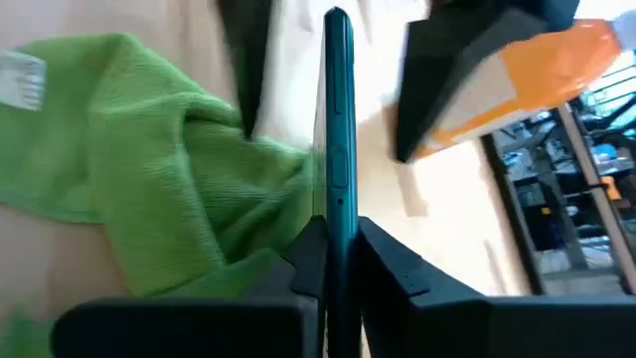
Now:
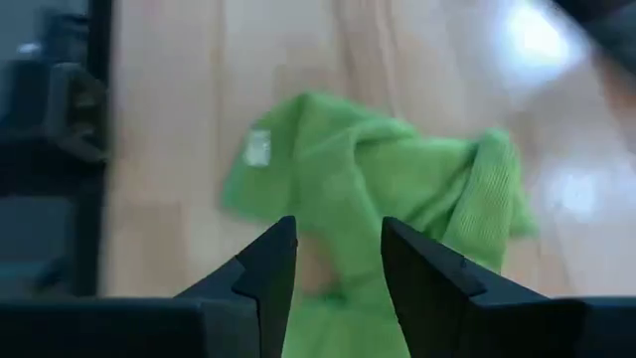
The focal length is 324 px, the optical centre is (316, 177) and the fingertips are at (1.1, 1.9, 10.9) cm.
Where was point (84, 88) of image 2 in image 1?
out of view
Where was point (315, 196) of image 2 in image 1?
[116, 171]
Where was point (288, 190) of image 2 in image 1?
[65, 154]
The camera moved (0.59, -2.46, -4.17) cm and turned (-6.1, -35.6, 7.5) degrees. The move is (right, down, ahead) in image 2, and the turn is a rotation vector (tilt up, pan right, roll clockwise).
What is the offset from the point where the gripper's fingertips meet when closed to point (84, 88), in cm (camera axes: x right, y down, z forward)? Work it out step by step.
In image 1: out of view, so can't triangulate
Estimated depth ≈ 17.8 cm
Right of the camera ≈ -12.9 cm
Down from the camera ≈ -5.0 cm
Offset = (right, down, depth) - fingertips = (-12.9, -5.0, 17.8) - (1.1, 1.9, 10.9) = (-14.0, -6.9, 6.9) cm
Would closing now pinch that exact spot? no
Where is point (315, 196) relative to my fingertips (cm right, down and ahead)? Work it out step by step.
In image 1: (116, 171)
Lens distortion: small
With the camera's turn undone = (116, 171) rotated by (6.1, 35.6, -7.5) degrees = (336, 149)
Disparity in y = 149 - 196 = -47 px
Pixels from centre = 149 - 177 = -28 px
Depth = (focal length × move down - pixels from centre × move ahead) / disparity = (324 × (-2.46) - (-28) × (-4.17)) / (-47) = (-797.04 - 116.76) / (-47) = -913.8 / (-47) = 19.4 cm
Right of the camera = (x - centre x) × depth / focal length = (315 - 316) × 19.4 / 324 = -0.1 cm
Down from the camera = (y - centre y) × depth / focal length = (196 - 177) × 19.4 / 324 = 1.1 cm
Offset = (right, down, depth) - fingertips = (-0.1, 1.1, 19.4) - (1.1, 1.9, 10.9) = (-1.2, -0.8, 8.5) cm
Would closing now pinch that exact spot? no
